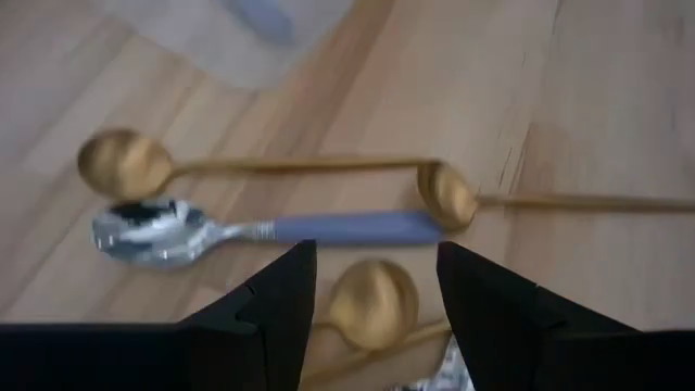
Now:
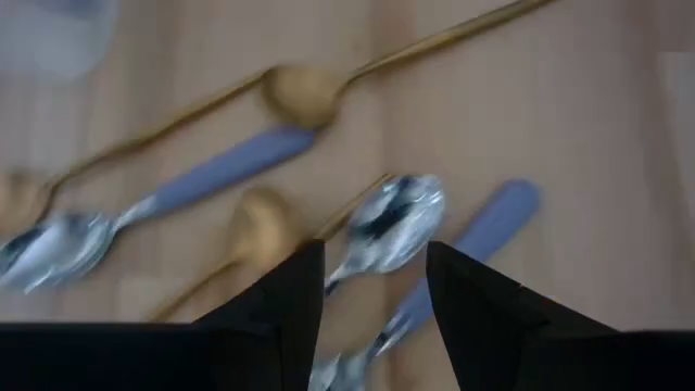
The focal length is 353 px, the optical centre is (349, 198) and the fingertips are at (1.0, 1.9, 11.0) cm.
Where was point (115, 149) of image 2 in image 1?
[249, 164]
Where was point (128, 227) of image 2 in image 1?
[231, 240]
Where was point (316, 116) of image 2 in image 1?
[453, 220]
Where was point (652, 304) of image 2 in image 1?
out of view
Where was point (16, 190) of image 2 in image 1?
[150, 158]
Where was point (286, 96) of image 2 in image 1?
[438, 190]
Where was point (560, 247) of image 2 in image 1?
out of view
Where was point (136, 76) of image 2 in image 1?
[294, 111]
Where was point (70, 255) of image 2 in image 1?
[174, 243]
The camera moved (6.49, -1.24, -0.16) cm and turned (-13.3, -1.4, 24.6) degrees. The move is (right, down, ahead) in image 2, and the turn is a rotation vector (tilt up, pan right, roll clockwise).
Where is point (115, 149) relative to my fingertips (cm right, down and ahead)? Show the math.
Match in image 1: (249, 164)
Lens distortion: small
Corrected for the turn = (249, 164) rotated by (13.3, 1.4, -24.6) degrees = (232, 126)
Parallax in x = 232 − 115 = 117 px
Pixels from centre = 232 − 349 = -117 px
Depth = (focal length × move right − pixels from centre × move ahead) / parallax = (353 × 6.49 − (-117) × (-0.16)) / 117 = (2290.97 − 18.72) / 117 = 2272.25 / 117 = 19.4 cm
Right of the camera = (x − centre x) × depth / focal length = (115 − 349) × 19.4 / 353 = -12.9 cm
Down from the camera = (y − centre y) × depth / focal length = (149 − 198) × 19.4 / 353 = -2.7 cm
From the fingertips = (right, down, depth) − fingertips = (-12.9, -2.7, 19.4) − (1.0, 1.9, 11.0) = (-13.9, -4.6, 8.4) cm
Between the fingers? no
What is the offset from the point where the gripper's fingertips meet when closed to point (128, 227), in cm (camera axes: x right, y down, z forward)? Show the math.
Match in image 1: (231, 240)
Lens distortion: small
Corrected for the turn = (231, 240) rotated by (13.3, 1.4, -24.6) degrees = (252, 203)
Parallax in x = 252 − 128 = 124 px
Pixels from centre = 252 − 349 = -97 px
Depth = (focal length × move right − pixels from centre × move ahead) / parallax = (353 × 6.49 − (-97) × (-0.16)) / 124 = (2290.97 − 15.52) / 124 = 2275.45 / 124 = 18.4 cm
Right of the camera = (x − centre x) × depth / focal length = (128 − 349) × 18.4 / 353 = -11.5 cm
Down from the camera = (y − centre y) × depth / focal length = (227 − 198) × 18.4 / 353 = 1.5 cm
From the fingertips = (right, down, depth) − fingertips = (-11.5, 1.5, 18.4) − (1.0, 1.9, 11.0) = (-12.5, -0.4, 7.4) cm
Between the fingers? no
